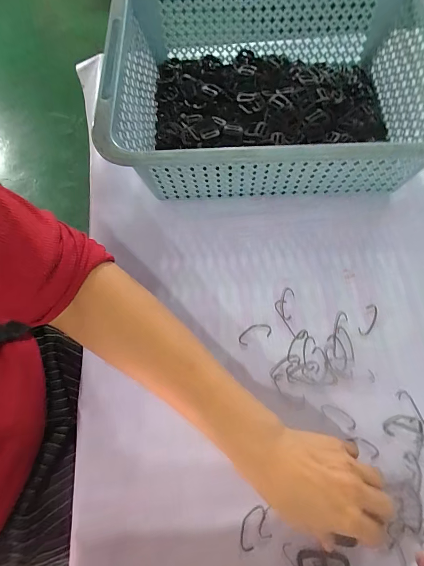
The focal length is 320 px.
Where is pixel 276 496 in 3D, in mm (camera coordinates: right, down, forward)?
(48, 158, 246)

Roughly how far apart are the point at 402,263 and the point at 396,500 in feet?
0.798

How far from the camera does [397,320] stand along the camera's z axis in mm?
358

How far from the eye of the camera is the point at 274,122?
1.357 ft

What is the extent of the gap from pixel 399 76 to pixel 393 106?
0.035 metres

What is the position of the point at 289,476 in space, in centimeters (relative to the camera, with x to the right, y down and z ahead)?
(5.9, 14.5, 24.7)

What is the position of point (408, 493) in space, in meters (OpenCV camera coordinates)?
(0.186, 0.198, 0.304)

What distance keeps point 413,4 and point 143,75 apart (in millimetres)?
342

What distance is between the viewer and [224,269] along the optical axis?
15.51 inches

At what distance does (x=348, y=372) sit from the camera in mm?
343

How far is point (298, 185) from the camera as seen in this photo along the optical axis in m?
0.382

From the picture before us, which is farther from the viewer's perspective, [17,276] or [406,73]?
[406,73]

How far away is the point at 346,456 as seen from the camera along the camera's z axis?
27.0 cm

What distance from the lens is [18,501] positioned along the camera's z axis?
370mm

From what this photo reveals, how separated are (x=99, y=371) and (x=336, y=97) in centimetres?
44.9

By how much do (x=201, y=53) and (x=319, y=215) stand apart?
0.973 ft

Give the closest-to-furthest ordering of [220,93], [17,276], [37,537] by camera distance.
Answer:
[17,276], [37,537], [220,93]

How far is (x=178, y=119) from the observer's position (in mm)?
429

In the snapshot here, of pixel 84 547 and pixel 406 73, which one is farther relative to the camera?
pixel 406 73

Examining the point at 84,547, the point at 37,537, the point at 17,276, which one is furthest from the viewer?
the point at 37,537

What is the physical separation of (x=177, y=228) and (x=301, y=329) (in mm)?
196

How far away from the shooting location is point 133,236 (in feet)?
1.358

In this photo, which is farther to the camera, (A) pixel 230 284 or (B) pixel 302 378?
(A) pixel 230 284
